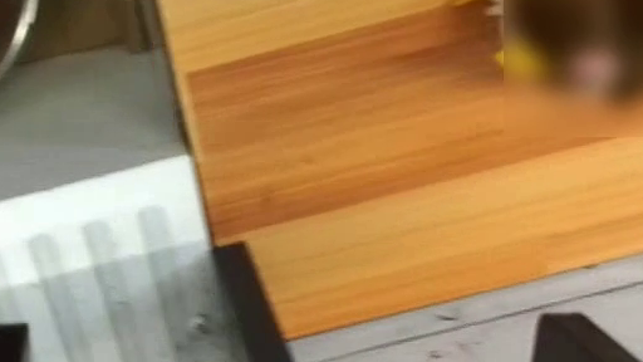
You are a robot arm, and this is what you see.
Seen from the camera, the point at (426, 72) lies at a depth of 29.0 cm.
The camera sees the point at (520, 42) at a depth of 25.9 cm.
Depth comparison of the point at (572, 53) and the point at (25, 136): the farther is the point at (25, 136).
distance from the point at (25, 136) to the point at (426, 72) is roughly 13.2 cm
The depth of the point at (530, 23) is 25.9 cm.
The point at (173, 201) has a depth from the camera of 28.8 cm.
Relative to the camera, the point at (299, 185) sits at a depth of 29.7 cm.
